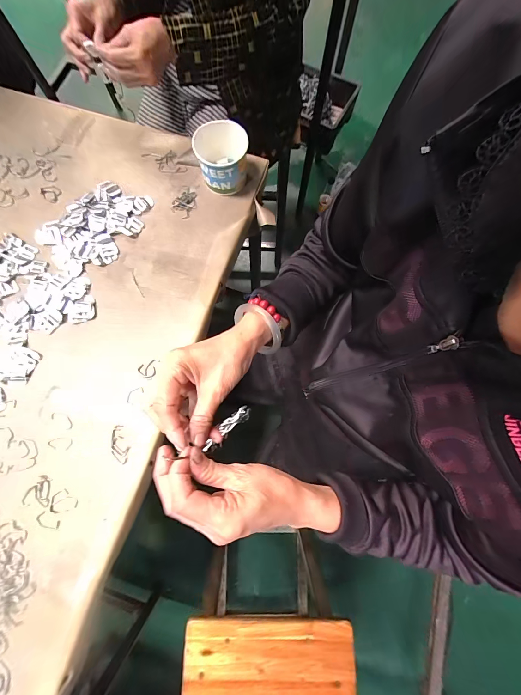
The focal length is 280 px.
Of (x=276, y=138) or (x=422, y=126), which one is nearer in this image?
(x=422, y=126)

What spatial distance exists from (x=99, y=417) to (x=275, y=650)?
0.514 meters

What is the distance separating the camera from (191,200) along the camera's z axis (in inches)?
20.58

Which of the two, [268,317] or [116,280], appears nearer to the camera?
[268,317]

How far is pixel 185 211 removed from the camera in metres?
0.517

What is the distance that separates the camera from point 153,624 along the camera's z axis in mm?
976

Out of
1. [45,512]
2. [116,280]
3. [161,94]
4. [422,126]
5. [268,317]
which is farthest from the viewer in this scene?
[161,94]

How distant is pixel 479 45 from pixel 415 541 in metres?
0.375

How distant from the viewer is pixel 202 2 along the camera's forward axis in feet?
1.651

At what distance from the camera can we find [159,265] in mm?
490

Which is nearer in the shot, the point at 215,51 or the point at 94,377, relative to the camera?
the point at 94,377

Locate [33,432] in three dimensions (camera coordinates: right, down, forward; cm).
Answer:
(-34.8, 13.0, 42.7)

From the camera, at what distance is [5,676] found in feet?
1.170

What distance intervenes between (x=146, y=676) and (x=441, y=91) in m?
1.556

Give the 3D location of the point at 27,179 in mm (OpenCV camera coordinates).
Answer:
(-447, -323, 535)

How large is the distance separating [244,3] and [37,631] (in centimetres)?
100.4

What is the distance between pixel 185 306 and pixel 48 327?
0.228 metres

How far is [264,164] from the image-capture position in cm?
54.6

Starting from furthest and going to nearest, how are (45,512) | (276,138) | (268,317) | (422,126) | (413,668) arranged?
1. (413,668)
2. (276,138)
3. (45,512)
4. (268,317)
5. (422,126)

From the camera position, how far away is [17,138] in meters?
0.546

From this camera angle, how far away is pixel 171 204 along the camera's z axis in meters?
0.515

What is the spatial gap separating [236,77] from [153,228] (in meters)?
0.364

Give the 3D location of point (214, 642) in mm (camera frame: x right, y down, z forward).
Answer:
(-83, 525, 497)
